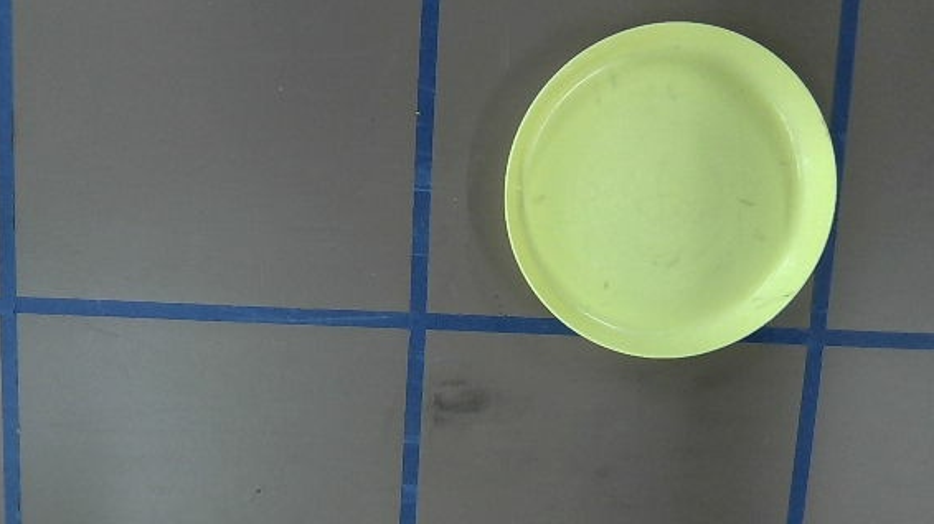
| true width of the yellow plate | 18.4 centimeters |
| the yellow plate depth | 44.0 centimeters |
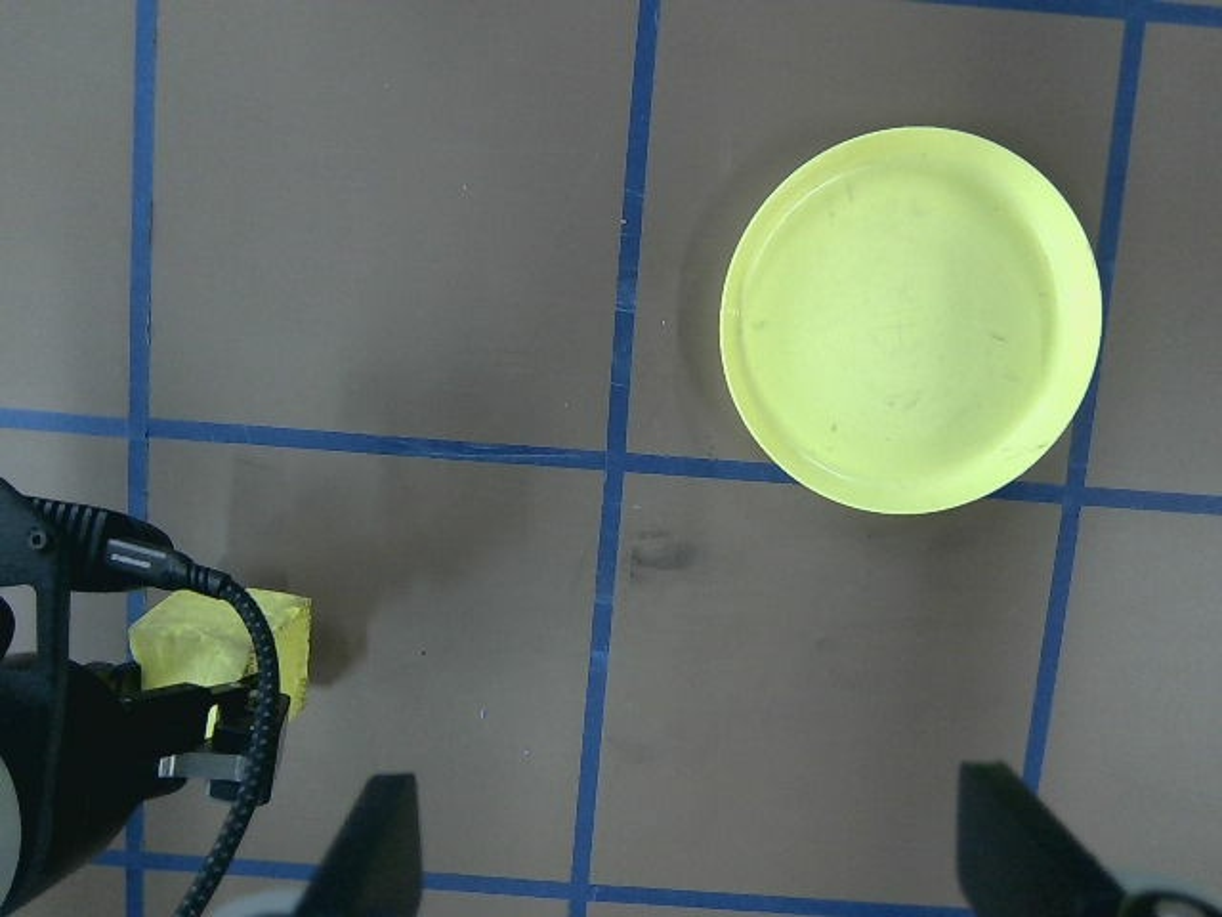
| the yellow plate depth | 44.1 centimeters |
